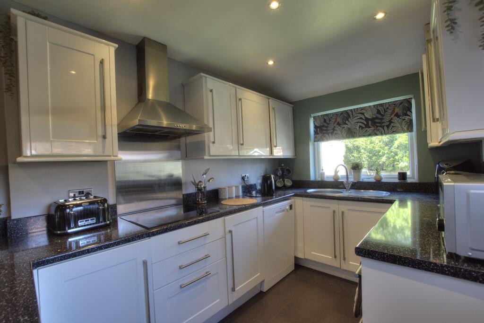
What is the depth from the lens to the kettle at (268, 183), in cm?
242.5
